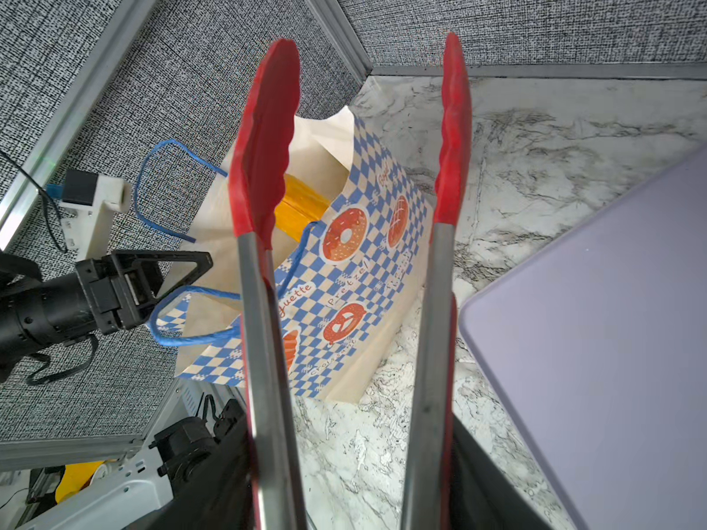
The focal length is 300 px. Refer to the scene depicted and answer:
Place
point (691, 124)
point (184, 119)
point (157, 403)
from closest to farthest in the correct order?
point (691, 124)
point (184, 119)
point (157, 403)

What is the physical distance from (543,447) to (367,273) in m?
0.25

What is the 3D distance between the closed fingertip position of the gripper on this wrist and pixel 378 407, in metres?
0.36

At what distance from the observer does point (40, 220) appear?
47.9 centimetres

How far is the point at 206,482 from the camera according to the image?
6.7 cm

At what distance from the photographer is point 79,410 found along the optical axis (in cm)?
62.3

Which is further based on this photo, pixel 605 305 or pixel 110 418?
pixel 110 418

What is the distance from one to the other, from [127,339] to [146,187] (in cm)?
30.8

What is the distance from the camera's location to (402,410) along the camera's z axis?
40.9cm

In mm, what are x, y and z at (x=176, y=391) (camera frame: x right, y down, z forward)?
(-426, 286, 720)

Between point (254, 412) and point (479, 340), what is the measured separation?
360 millimetres

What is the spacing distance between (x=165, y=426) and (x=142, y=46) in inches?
28.82

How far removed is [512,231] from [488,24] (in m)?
0.34

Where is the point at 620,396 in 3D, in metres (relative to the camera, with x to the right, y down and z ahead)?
(0.260, 0.120, 0.294)

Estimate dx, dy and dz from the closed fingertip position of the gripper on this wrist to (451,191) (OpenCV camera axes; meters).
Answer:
(0.034, -0.070, 0.001)

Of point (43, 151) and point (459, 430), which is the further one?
point (43, 151)

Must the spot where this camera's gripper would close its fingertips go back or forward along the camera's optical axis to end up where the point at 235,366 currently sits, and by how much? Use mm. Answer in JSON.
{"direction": "forward", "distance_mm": 172}

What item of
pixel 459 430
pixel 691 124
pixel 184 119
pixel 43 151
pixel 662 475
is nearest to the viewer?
pixel 459 430

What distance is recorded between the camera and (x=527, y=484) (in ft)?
1.04

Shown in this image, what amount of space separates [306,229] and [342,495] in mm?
377

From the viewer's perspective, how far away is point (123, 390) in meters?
0.67

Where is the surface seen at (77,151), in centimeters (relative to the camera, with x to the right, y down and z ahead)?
(-45.0, -17.4, 47.4)

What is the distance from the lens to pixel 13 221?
43.9 centimetres

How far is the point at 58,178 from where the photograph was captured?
1.547ft

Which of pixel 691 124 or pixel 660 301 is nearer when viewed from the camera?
pixel 660 301

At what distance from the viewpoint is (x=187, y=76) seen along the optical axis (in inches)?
20.90

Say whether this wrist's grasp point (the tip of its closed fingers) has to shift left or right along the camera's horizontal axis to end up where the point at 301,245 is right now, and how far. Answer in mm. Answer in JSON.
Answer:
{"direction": "left", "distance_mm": 39}
